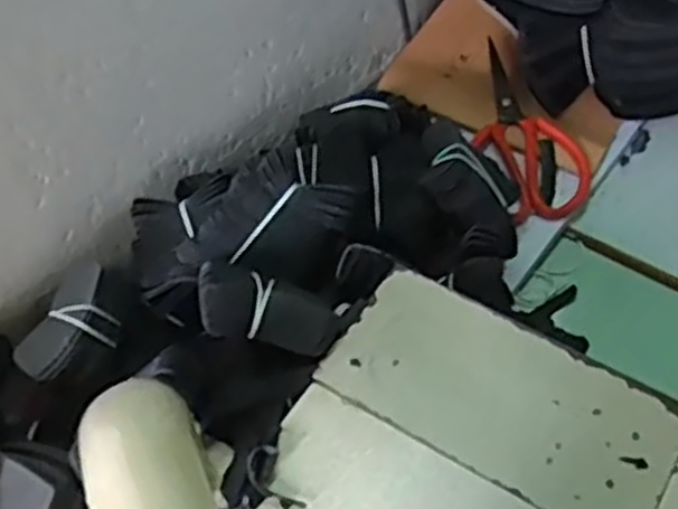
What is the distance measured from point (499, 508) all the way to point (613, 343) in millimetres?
258

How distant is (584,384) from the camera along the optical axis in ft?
1.422

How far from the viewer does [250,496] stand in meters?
0.404

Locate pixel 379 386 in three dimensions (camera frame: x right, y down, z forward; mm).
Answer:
(21, 69, 440)

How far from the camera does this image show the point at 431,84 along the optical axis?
0.758 m

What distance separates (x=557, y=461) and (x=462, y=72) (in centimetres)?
44.0

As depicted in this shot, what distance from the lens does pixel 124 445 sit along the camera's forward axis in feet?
0.989

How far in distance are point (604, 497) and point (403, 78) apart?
46.2cm

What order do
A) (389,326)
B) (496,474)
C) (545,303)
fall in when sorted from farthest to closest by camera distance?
(545,303) → (389,326) → (496,474)

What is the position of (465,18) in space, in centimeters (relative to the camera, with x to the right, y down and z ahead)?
(11.8, -21.8, 77.3)

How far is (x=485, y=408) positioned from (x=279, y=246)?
6.16 inches

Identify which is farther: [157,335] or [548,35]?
[548,35]

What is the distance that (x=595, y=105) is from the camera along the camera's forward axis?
733 millimetres

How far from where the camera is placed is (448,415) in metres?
0.427

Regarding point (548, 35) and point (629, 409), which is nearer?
point (629, 409)

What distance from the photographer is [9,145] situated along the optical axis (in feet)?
1.499

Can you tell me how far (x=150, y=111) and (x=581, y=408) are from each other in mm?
315

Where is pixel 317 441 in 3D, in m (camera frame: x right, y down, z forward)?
(-0.011, 0.093, 0.421)

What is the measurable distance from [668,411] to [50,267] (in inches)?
14.47

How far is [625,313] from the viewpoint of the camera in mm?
622

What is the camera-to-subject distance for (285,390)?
17.49 inches

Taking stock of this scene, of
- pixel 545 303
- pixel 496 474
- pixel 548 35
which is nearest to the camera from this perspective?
pixel 496 474

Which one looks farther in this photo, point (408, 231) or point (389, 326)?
point (408, 231)
